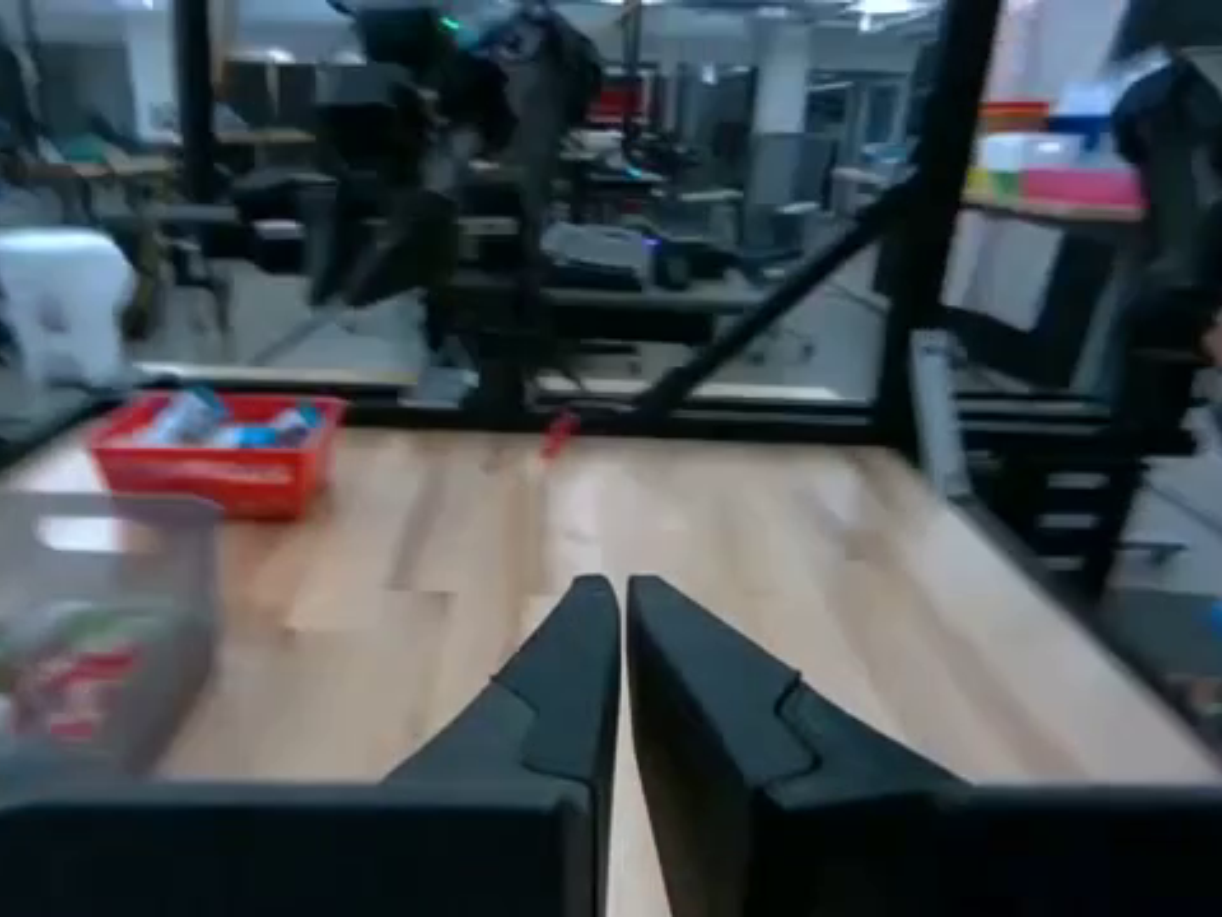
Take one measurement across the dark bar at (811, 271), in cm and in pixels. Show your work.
Actual span ≈ 29.1 cm
Edge pixels: (641, 414), (914, 186)
Span in the image = √((914 − 641)² + (414 − 186)²) = 356 px
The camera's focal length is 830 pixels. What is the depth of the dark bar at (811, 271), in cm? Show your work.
Distance from the camera = focal length × actual span ÷ span in the image = 830 × 29.1 ÷ 356 = 67.8 cm
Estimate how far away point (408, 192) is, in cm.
48.0
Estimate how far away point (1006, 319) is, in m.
3.794
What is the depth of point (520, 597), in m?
0.485
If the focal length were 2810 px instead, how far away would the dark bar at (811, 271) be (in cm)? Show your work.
Distance from the camera = focal length × actual span ÷ span in the image = 2810 × 29.1 ÷ 356 = 229.7 cm
